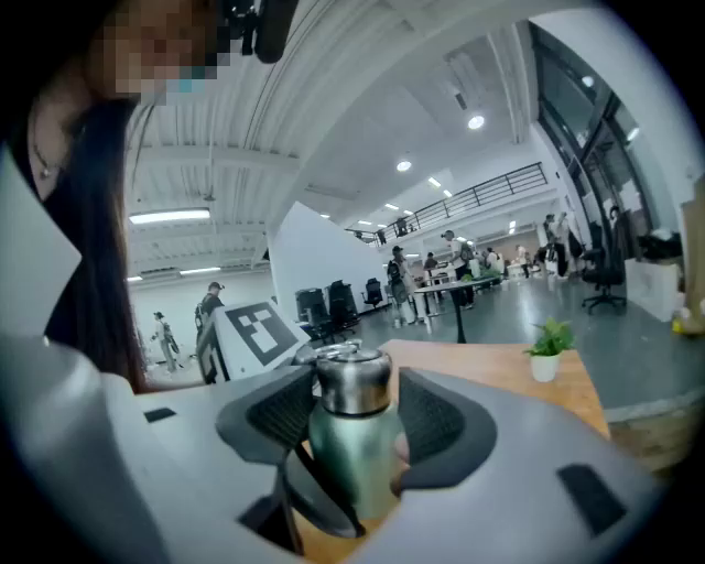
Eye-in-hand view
camera to point (416, 308) distance pls
Measure in meters. Answer in a sentence.
=> The camera is separated from point (416, 308) by 3.05 metres.
camera to point (414, 307) distance pls
Measure in meters. Answer in a sentence.
=> The camera is separated from point (414, 307) by 3.13 metres.
Distance, point (414, 307) to point (416, 308)? Measure in meters. Answer in a sentence.
=> The distance from point (414, 307) to point (416, 308) is 0.07 metres.
